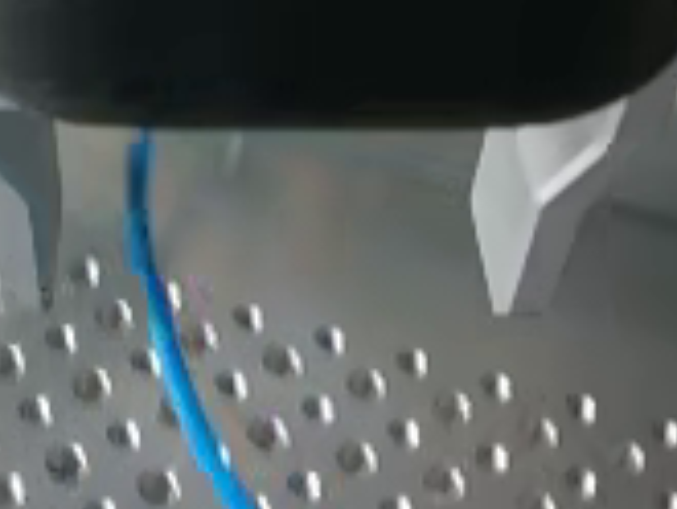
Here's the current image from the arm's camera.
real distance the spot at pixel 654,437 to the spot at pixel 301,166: 107 mm.
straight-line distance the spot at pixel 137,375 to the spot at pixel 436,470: 69 mm.
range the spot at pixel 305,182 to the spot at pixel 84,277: 67 mm.
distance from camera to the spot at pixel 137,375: 275 mm.
